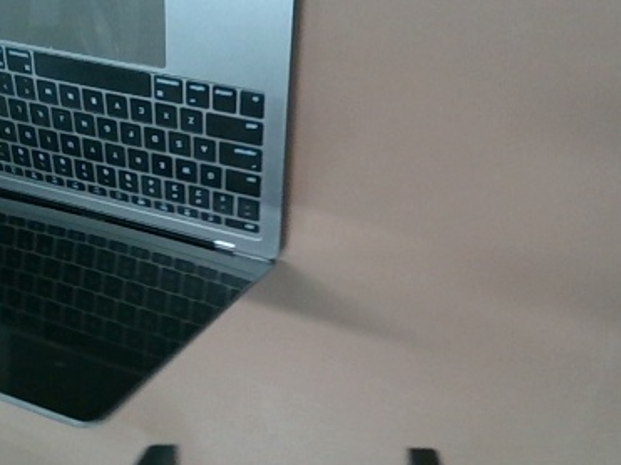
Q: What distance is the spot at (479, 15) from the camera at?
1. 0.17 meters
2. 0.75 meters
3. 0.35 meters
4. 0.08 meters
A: 3.
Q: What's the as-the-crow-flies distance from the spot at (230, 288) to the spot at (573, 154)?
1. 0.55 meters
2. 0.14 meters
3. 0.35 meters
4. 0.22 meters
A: 4.
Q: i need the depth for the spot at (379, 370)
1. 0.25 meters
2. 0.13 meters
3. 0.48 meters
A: 3.
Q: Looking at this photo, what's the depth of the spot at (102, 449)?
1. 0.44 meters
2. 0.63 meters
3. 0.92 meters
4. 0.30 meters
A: 2.
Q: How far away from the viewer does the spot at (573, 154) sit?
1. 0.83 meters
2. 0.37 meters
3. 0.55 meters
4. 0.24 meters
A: 2.
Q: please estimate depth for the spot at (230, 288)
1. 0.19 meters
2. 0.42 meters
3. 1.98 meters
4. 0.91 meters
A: 2.
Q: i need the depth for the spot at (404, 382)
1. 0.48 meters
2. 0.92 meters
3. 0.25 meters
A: 1.
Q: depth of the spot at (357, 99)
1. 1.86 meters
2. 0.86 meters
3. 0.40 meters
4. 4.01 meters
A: 3.
